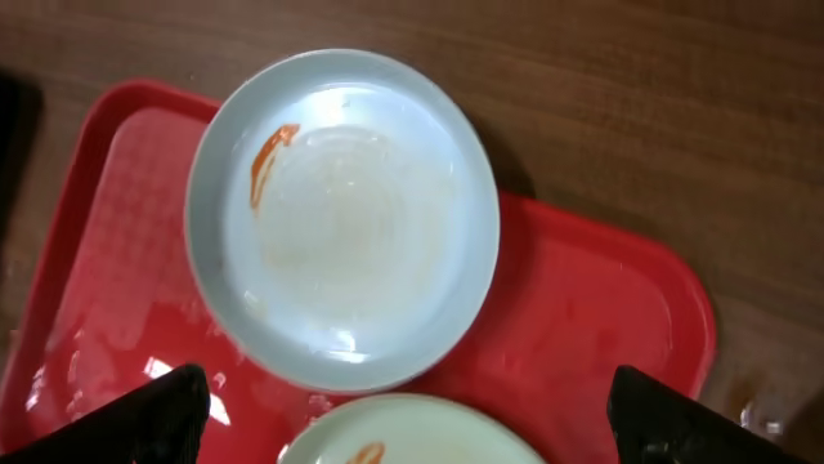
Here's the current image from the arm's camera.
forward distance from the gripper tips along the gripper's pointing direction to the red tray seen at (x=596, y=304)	11.3 centimetres
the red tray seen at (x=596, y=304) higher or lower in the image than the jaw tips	higher
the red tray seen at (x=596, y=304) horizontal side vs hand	right
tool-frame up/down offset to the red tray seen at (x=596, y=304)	down by 5.6 centimetres
